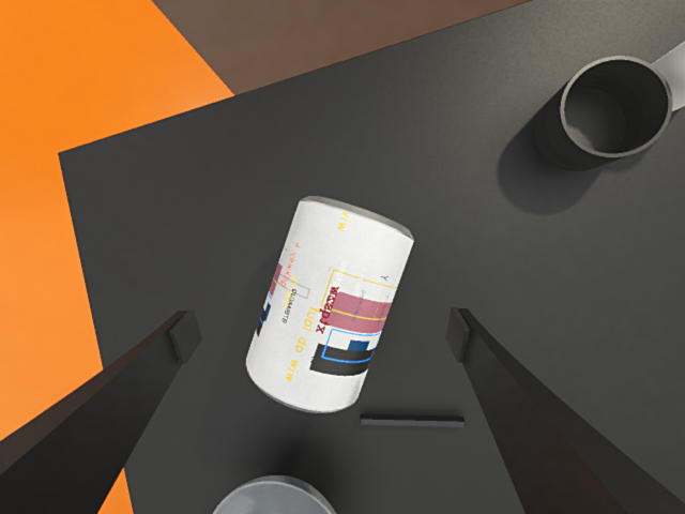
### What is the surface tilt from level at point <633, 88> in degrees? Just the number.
89

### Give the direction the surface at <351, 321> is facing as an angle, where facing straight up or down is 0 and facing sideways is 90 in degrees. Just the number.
29

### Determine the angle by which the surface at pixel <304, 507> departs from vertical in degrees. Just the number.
90

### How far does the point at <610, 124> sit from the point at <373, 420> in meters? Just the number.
0.26

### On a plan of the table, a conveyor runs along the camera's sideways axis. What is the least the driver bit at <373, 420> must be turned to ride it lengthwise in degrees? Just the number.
3

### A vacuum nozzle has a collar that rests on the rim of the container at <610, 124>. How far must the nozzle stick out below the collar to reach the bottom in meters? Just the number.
0.03

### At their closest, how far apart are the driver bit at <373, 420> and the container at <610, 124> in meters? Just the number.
0.19

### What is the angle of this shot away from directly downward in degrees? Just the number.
7

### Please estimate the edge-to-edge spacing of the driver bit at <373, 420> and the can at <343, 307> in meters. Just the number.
0.04

